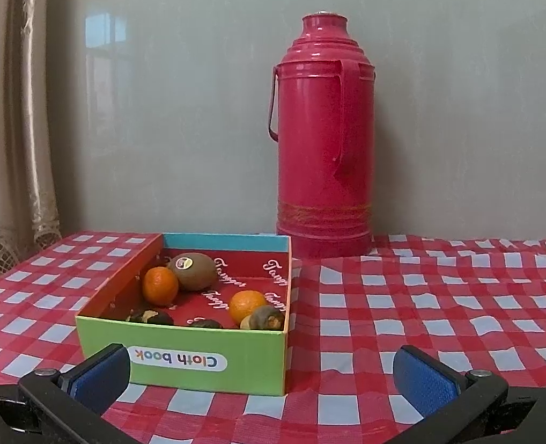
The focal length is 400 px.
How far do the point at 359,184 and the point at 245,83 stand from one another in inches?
11.23

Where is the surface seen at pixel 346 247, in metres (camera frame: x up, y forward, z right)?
(-0.036, 0.575, 0.107)

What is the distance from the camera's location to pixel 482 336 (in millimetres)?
357

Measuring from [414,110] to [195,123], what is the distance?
1.292ft

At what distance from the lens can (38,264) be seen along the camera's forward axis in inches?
21.59

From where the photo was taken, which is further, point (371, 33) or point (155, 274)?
point (371, 33)

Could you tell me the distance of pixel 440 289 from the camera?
1.558 ft

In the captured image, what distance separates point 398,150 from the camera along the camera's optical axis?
0.682m

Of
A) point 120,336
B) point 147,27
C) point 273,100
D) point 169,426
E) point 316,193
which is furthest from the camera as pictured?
point 147,27

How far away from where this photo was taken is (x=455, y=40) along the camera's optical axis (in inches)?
24.48

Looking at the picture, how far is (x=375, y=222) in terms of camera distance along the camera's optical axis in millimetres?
713

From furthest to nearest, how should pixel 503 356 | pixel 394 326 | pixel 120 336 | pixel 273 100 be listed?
pixel 273 100 > pixel 394 326 > pixel 503 356 > pixel 120 336

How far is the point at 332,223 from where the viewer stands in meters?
0.564

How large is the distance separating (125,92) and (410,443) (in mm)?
777

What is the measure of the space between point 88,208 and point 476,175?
2.516ft

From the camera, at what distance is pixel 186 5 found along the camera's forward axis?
0.661 metres

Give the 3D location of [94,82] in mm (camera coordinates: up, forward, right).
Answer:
(284, 713, -354)

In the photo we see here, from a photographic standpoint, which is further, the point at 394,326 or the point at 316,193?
the point at 316,193

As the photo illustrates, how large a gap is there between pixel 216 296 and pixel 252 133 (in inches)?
13.80

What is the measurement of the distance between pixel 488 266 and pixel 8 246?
0.831 m

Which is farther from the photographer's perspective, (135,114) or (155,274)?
(135,114)

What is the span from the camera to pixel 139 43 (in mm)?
687

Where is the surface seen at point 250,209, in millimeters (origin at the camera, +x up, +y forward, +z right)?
(24, 736, -42)
